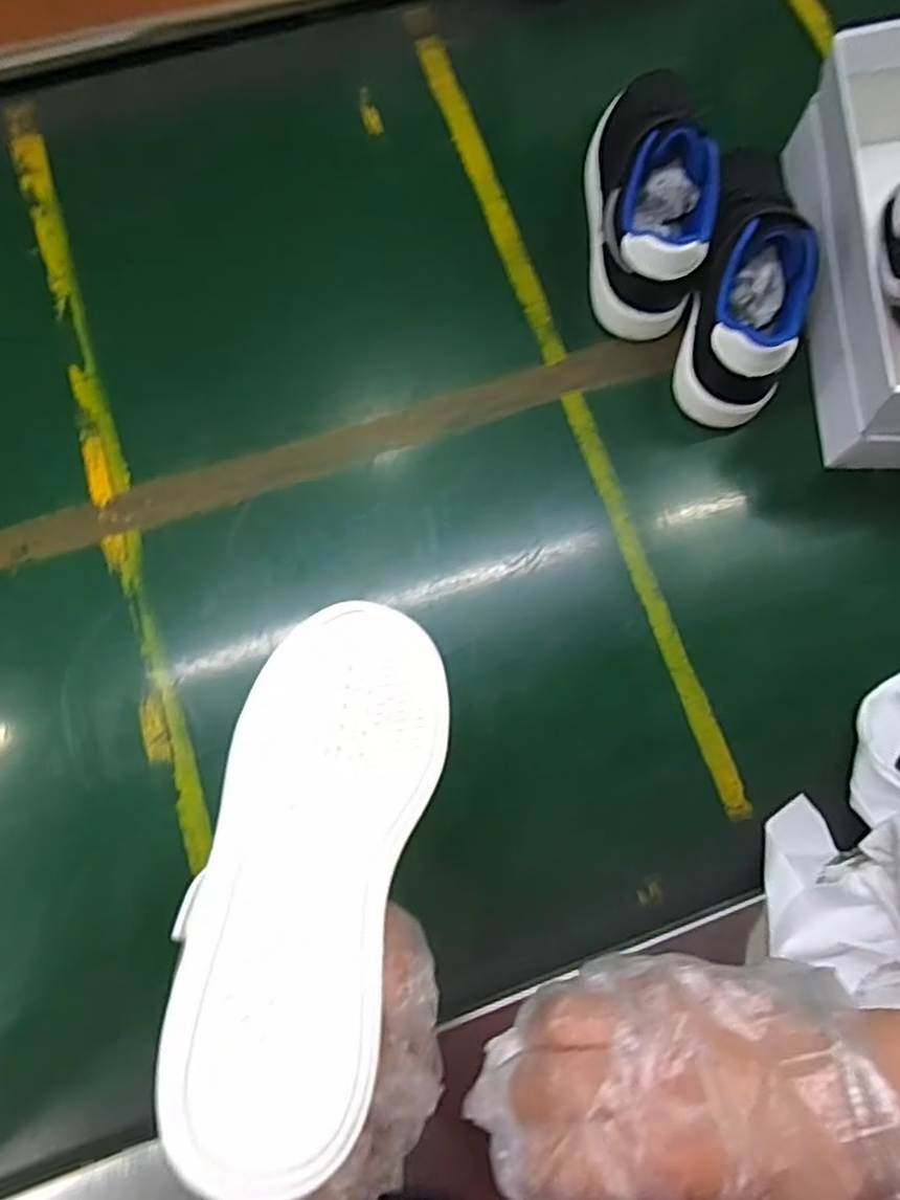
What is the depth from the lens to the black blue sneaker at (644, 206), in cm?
52.6
